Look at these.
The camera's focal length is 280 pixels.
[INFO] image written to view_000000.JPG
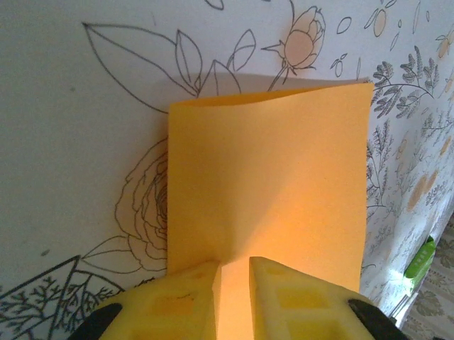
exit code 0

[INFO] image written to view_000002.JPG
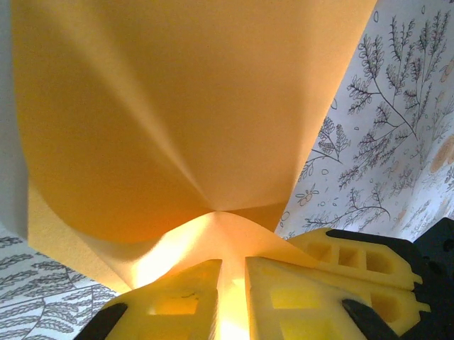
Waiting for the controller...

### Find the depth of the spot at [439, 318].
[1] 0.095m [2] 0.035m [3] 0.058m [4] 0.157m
[1] 0.095m

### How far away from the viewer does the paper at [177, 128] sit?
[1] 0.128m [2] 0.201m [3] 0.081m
[3] 0.081m

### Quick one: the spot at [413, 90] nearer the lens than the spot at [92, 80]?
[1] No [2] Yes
[1] No

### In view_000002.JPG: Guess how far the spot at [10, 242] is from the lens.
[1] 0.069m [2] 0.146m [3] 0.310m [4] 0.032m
[1] 0.069m

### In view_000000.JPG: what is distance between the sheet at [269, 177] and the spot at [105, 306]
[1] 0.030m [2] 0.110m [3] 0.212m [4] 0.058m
[4] 0.058m

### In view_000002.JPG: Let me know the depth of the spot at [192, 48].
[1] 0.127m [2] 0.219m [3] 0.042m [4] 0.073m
[4] 0.073m

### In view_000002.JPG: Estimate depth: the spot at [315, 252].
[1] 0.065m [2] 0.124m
[2] 0.124m

